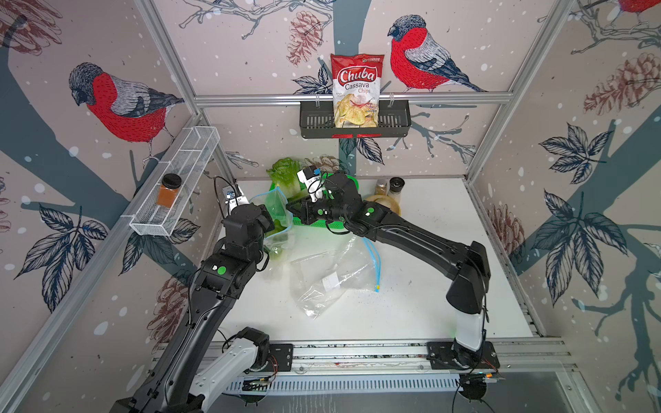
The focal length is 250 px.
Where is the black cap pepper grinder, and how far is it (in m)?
(397, 183), 1.054 m
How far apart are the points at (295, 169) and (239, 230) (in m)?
0.64
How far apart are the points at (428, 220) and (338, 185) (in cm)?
65.7
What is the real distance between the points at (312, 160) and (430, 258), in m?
0.84
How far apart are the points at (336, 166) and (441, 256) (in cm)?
83.3
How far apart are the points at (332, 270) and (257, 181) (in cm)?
62.2
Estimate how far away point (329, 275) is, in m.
0.84
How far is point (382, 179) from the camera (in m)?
1.08
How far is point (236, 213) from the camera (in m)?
0.49
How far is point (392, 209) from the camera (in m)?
1.07
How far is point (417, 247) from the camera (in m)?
0.51
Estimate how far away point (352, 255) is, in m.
0.92
